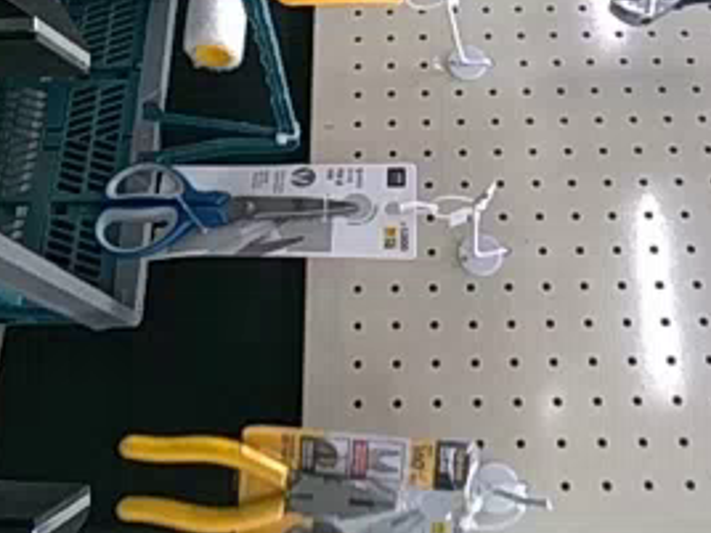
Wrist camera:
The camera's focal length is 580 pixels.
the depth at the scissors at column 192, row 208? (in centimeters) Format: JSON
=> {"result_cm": 36.9}
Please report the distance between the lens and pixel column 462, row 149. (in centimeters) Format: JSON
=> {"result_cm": 47.5}
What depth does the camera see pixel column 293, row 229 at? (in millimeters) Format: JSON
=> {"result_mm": 364}
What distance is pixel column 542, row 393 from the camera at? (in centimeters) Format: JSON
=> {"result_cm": 41.0}
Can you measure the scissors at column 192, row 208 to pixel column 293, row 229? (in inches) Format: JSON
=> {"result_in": 2.6}
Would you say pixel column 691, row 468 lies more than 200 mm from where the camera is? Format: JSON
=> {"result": true}
